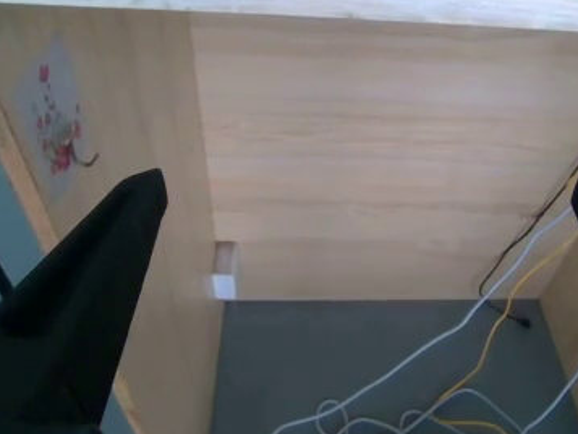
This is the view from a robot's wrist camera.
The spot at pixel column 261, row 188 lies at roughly 0.950 metres from the camera.
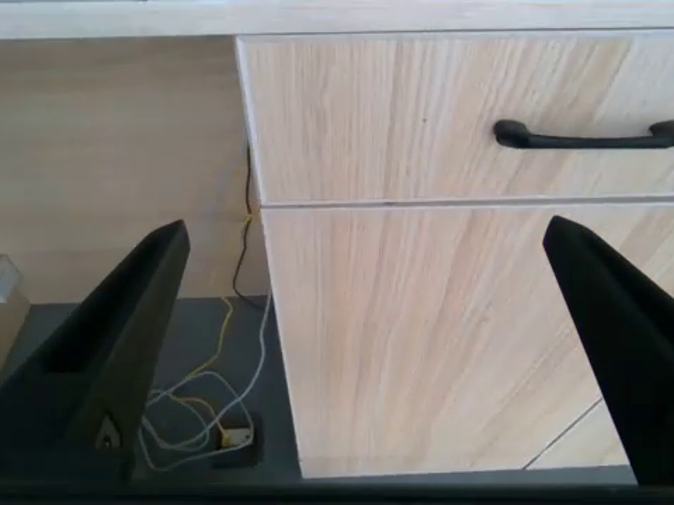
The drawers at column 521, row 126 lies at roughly 0.319 metres from the camera.
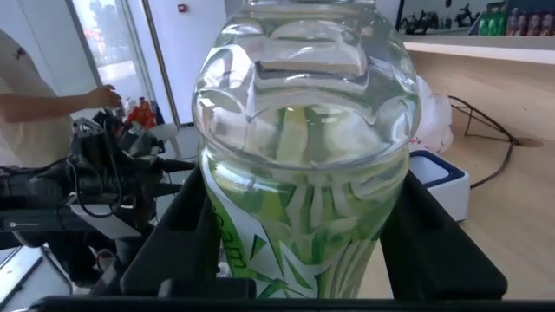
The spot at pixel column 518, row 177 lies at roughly 0.430 metres from the camera.
